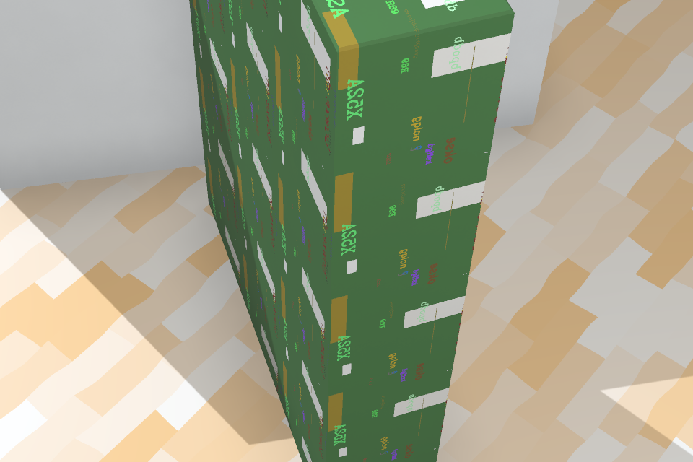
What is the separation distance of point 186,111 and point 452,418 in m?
0.212

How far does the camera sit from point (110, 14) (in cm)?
59.4

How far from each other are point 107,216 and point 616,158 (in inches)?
11.17

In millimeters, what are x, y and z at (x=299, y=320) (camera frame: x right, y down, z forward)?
(-19, 35, 491)

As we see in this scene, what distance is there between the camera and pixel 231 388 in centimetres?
60.1

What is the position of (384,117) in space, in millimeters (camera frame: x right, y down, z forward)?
(11, -33, 360)

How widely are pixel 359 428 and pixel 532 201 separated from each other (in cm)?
22.4

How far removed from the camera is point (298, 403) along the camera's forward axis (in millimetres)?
545

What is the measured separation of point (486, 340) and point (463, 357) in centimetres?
1.6

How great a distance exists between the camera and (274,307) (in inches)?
21.36

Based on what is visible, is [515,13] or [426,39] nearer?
[426,39]

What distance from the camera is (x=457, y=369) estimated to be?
0.611 meters

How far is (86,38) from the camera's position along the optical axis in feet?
1.978

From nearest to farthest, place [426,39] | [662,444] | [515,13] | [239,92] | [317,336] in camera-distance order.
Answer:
[426,39] → [317,336] → [239,92] → [662,444] → [515,13]

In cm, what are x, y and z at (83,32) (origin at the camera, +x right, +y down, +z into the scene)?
(-12.7, -9.5, 60.0)

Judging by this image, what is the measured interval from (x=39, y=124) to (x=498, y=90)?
0.341 metres

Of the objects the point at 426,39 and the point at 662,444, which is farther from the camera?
the point at 662,444

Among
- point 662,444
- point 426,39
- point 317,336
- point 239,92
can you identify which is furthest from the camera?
point 662,444

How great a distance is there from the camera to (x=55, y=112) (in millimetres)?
637

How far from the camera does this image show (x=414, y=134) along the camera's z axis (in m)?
0.370

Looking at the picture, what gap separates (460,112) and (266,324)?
23.5cm

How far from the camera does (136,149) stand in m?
0.670
